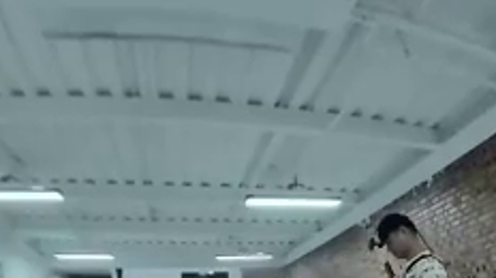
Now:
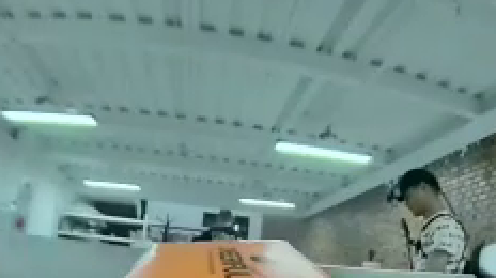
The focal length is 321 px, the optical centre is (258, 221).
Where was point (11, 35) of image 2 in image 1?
out of view
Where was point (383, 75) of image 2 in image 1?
[342, 121]
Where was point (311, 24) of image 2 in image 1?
[266, 82]
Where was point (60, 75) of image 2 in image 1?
[23, 153]
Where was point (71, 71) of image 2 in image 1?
[34, 147]
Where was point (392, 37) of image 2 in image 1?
[346, 84]
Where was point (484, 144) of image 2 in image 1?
[448, 172]
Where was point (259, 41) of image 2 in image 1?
[218, 104]
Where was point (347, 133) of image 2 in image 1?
[314, 181]
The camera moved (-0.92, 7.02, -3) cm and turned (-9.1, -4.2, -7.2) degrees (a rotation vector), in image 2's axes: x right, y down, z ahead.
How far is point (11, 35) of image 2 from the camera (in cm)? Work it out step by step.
Match in image 1: out of view, so can't triangulate
Depth ≈ 213.0 cm
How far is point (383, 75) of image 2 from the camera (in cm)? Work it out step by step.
Match in image 1: (342, 121)
Lens distortion: too large to triangulate
Depth ≈ 276.6 cm
